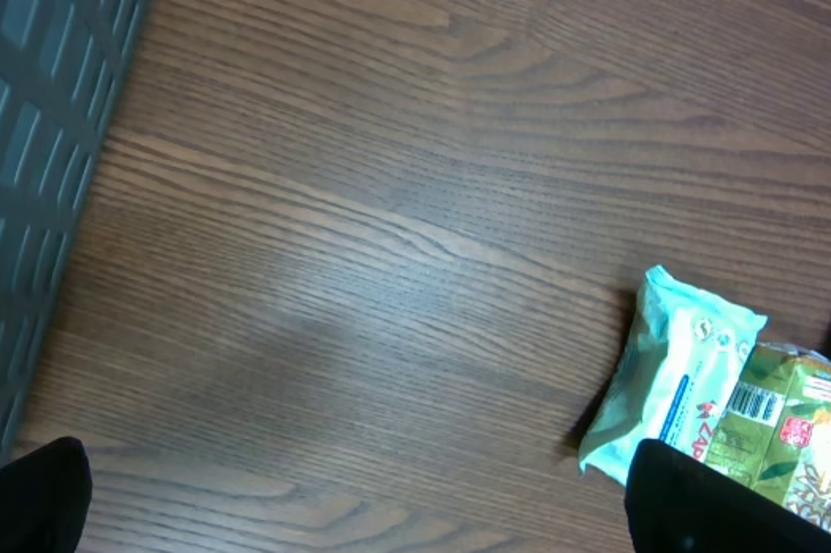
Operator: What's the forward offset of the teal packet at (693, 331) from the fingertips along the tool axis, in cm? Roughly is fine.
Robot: 17 cm.
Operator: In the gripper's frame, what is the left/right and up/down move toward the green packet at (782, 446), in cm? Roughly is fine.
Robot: 25 cm right, then 14 cm down.
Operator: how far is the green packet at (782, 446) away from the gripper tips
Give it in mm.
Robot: 322 mm.
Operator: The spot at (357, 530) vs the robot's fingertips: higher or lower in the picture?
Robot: Lower.
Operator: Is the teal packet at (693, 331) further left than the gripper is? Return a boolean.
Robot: False
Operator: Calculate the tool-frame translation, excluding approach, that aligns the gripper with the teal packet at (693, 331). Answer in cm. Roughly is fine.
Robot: 19 cm right, then 7 cm down.
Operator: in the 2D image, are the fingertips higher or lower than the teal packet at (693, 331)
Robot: Lower.
